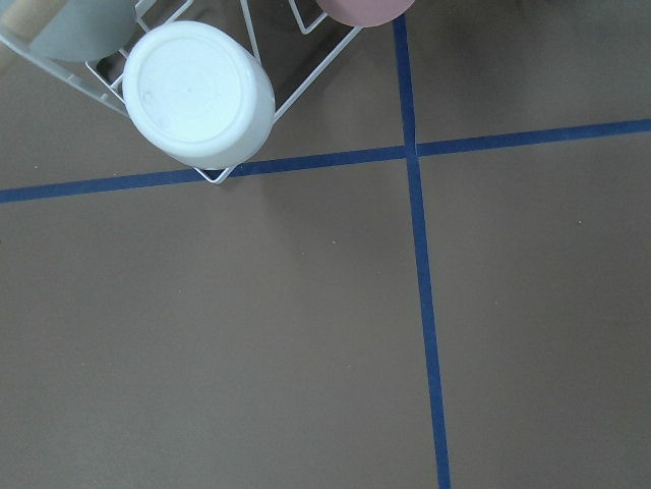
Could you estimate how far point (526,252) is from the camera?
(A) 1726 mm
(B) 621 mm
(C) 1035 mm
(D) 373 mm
D
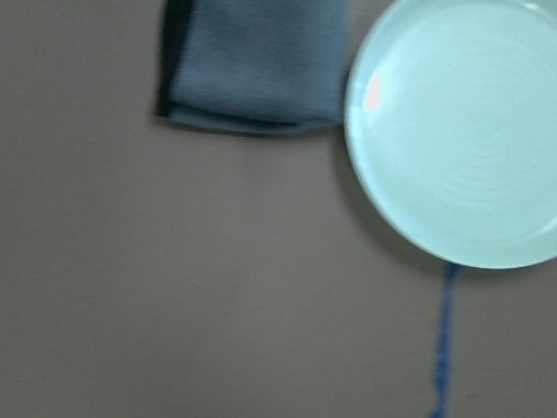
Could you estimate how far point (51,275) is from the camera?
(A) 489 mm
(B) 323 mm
B
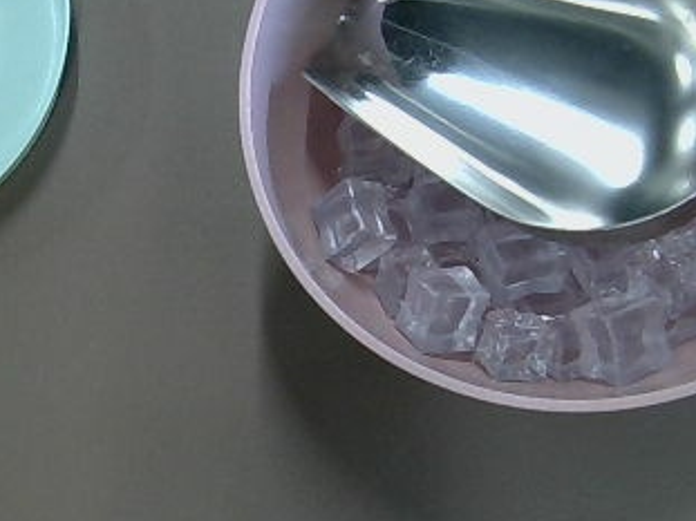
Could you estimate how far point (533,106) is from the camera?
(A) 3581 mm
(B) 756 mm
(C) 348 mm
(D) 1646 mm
C
